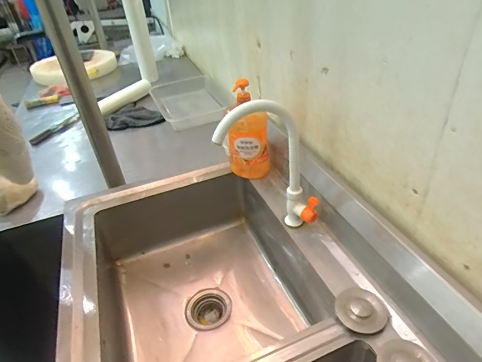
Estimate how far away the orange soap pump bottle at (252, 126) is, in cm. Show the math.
Edges: (241, 77), (249, 178)
Real size ≈ 26.1 cm
Apparent size = sqrt((249 - 241)^2 + (178 - 77)^2) = 101 px
Focal length ≈ 340 px
Depth = focal length * real size / apparent size = 340 * 26.1 / 101 = 87.9 cm
